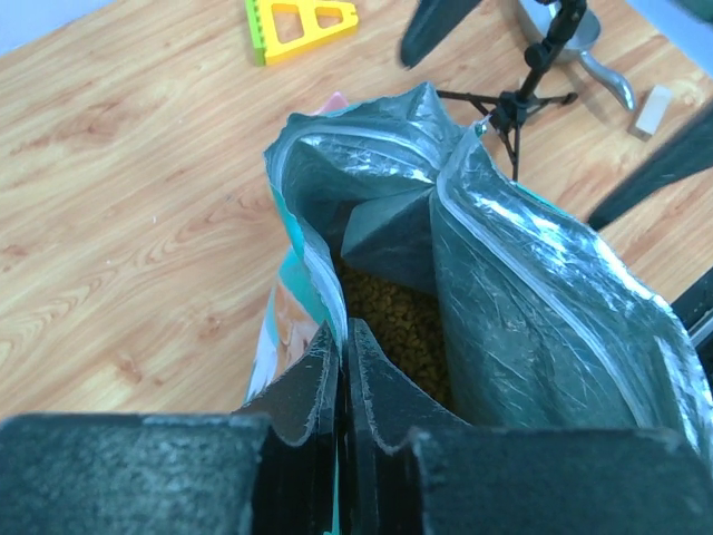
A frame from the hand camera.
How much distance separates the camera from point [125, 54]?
approximately 22.8 inches
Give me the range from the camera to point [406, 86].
approximately 23.4 inches
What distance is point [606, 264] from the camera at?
approximately 5.2 inches
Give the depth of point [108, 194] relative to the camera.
approximately 20.5 inches
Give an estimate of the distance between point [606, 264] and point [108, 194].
approximately 20.6 inches
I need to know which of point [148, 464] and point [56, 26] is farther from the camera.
point [56, 26]
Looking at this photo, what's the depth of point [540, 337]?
approximately 5.4 inches
